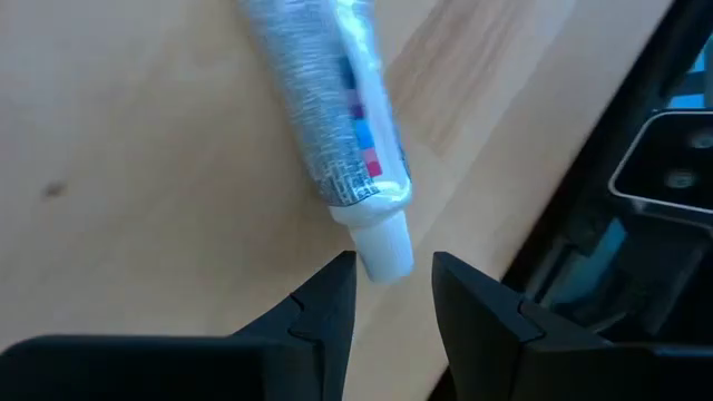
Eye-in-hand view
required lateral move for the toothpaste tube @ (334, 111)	left
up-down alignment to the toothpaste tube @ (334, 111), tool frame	up by 0.05 m
